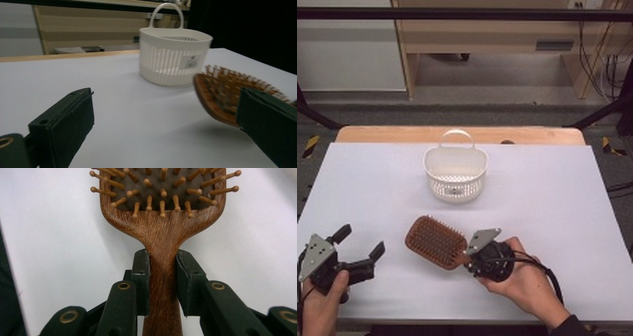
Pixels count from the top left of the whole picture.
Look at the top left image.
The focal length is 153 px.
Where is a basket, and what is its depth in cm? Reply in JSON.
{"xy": [173, 56], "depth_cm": 28.7}
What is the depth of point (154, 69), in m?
0.309
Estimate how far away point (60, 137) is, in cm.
6.1
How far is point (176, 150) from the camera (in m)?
0.191
